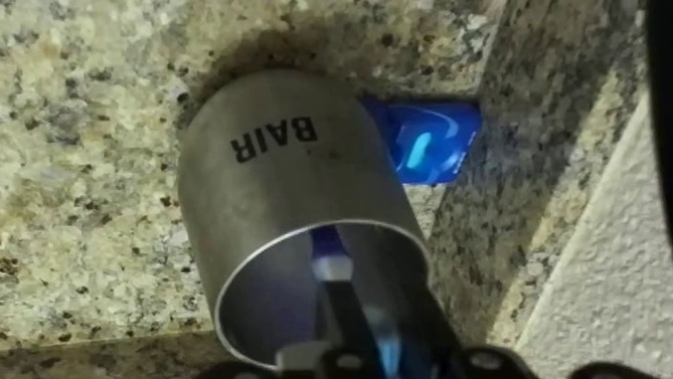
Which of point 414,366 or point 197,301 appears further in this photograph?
point 197,301

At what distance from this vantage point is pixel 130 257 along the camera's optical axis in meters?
0.36

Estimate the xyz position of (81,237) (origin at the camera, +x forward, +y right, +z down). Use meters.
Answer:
(0.346, -0.125, 0.023)

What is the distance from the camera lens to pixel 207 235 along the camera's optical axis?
0.26 metres

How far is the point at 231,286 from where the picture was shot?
0.796ft

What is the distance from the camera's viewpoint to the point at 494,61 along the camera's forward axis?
0.33m

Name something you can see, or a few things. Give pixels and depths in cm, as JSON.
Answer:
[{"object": "cup", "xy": [297, 174], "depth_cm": 24.1}]

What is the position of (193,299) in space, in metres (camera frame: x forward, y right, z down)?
(0.392, -0.079, 0.061)

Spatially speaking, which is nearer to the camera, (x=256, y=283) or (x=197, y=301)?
(x=256, y=283)

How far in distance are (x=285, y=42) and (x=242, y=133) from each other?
6.0 centimetres

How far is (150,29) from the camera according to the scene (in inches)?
11.30

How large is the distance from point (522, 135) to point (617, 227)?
5.2cm

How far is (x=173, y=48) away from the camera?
0.966 ft

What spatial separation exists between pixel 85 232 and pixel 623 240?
236 mm

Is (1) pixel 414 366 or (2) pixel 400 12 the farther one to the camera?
(2) pixel 400 12

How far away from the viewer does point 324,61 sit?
0.32 metres

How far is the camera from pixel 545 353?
1.122ft

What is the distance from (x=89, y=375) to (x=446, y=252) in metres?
0.20
